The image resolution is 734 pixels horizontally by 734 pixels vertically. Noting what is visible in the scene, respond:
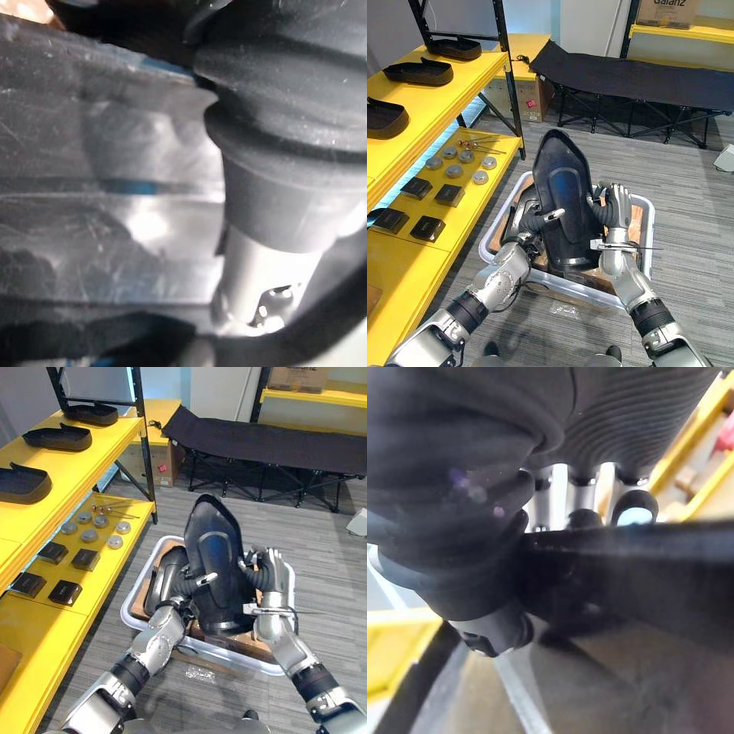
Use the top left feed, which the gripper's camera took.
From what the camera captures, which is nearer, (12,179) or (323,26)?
(323,26)

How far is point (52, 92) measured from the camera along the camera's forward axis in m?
0.117

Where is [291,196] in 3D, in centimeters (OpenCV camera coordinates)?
(4.0, 0.5, 8.5)

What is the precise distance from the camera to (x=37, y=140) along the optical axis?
14.5cm

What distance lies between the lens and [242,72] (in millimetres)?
62

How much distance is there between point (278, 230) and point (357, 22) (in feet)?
0.238

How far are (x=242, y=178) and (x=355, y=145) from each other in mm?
35

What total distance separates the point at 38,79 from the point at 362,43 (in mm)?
119

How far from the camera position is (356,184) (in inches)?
2.58

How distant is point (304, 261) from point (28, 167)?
189 millimetres

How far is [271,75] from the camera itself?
2.30 inches

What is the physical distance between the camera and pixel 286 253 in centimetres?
10.4

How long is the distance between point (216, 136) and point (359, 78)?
0.040m

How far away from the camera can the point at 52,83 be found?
112mm

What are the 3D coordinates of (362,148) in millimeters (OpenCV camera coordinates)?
(49, -9, 64)

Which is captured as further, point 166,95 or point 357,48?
point 166,95

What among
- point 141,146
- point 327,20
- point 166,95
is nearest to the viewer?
point 327,20

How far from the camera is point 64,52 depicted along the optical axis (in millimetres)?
85

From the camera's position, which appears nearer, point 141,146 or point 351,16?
point 351,16

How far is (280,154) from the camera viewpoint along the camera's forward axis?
6.4cm

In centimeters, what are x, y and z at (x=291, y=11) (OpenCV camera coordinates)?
(2.5, -4.0, 5.5)

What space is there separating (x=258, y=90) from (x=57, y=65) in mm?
88

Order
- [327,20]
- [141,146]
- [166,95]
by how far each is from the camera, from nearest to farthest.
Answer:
1. [327,20]
2. [166,95]
3. [141,146]
